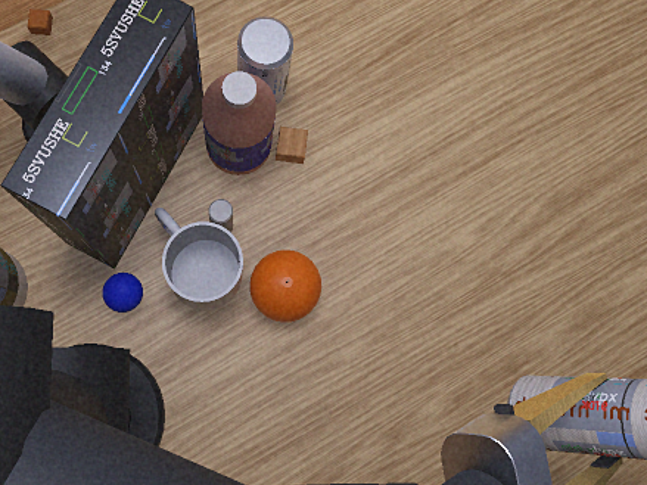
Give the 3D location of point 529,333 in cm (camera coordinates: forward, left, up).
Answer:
(97.1, -21.6, -9.5)

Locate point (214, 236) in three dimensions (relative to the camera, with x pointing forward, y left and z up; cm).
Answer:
(92.2, 10.9, 0.6)

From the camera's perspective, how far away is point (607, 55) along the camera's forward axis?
1.03 metres

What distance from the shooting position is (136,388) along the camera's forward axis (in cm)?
89.1

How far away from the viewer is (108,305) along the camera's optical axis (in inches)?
35.82

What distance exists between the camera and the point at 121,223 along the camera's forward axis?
2.815 ft

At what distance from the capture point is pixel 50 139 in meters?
0.68

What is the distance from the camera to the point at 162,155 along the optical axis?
0.88m

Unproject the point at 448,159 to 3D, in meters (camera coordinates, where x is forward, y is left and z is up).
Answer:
(0.993, -0.135, 0.090)

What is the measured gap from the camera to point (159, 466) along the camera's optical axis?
404mm

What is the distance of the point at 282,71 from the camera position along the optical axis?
87.8 centimetres

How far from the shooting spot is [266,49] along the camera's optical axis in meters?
0.85
